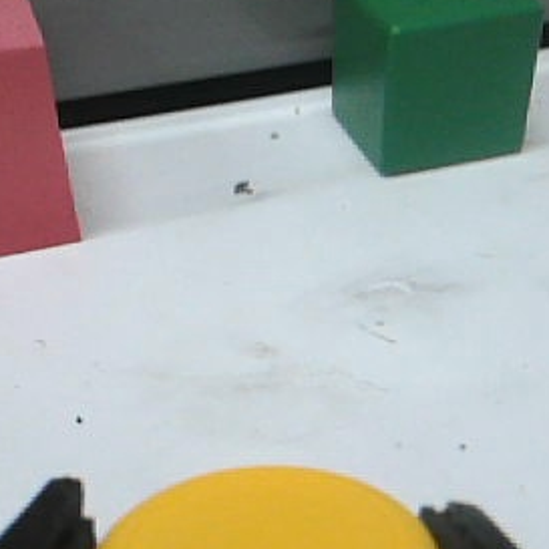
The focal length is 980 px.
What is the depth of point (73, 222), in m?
0.279
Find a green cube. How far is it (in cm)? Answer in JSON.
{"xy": [435, 37], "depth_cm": 28.2}
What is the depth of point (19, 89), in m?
0.250
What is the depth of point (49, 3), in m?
0.313
